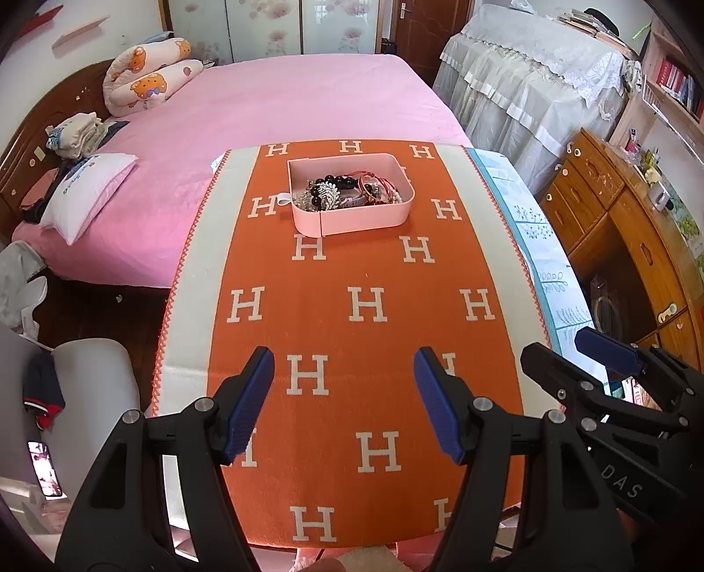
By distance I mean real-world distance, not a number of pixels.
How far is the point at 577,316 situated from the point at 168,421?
51.1cm

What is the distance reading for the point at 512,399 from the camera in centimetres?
25.9

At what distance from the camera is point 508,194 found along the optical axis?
45.9 centimetres

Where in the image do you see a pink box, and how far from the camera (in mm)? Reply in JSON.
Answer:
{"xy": [357, 218], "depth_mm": 361}

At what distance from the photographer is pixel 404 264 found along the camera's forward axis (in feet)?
1.170

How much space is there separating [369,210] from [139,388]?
1.130m

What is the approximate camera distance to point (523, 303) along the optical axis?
329mm

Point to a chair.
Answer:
(88, 379)

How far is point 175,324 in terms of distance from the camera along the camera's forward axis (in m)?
0.299

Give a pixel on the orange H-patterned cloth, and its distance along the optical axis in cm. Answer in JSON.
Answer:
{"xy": [365, 335], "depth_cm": 30.4}

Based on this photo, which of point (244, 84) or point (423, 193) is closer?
point (423, 193)

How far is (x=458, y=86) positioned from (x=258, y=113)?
1.648 m

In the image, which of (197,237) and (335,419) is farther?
(197,237)

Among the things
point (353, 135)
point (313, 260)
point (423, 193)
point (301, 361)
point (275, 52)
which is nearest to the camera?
point (301, 361)

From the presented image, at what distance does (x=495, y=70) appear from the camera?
3.554ft

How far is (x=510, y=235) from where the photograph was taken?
397mm

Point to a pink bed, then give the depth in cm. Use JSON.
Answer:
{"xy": [264, 110], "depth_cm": 87.6}

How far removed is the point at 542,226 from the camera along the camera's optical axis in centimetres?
42.0

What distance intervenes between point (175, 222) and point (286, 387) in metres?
0.557

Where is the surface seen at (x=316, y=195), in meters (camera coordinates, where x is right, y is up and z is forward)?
(-0.042, 0.123, 0.386)

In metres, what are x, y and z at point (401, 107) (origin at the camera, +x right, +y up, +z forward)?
(0.225, 0.684, 0.911)
